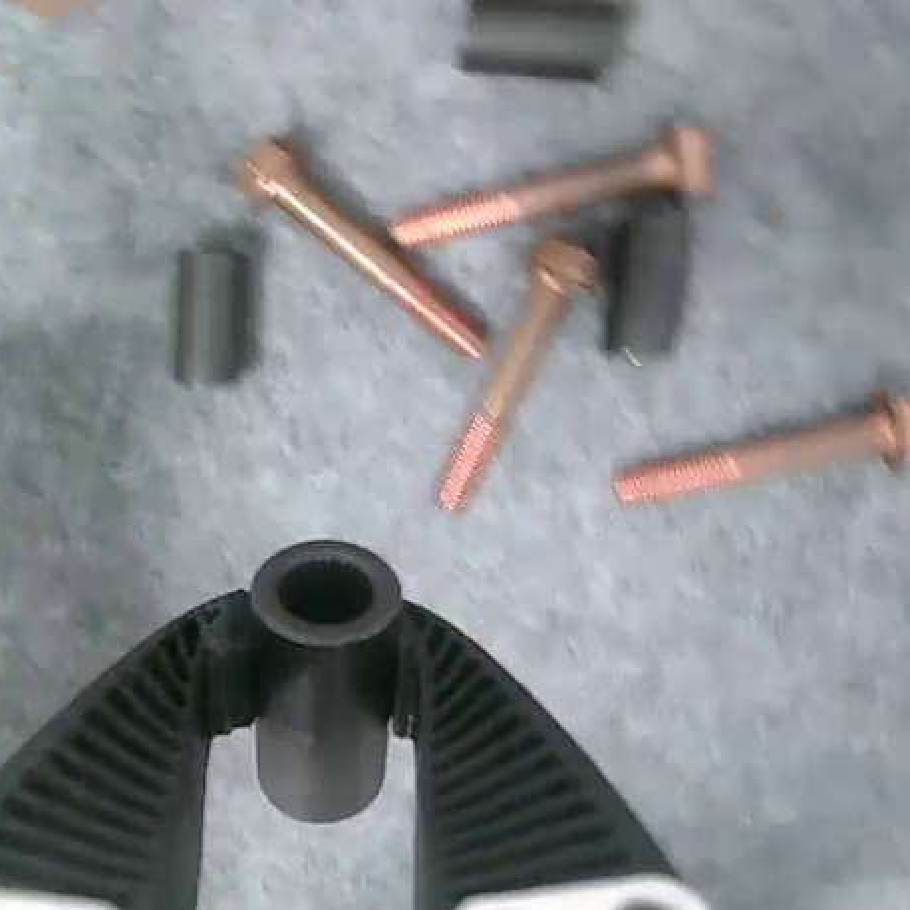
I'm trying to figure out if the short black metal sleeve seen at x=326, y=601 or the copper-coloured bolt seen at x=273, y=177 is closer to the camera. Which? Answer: short black metal sleeve
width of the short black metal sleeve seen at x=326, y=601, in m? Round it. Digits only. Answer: 0.02
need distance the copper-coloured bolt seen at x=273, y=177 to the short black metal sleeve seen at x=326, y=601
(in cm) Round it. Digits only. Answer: 12
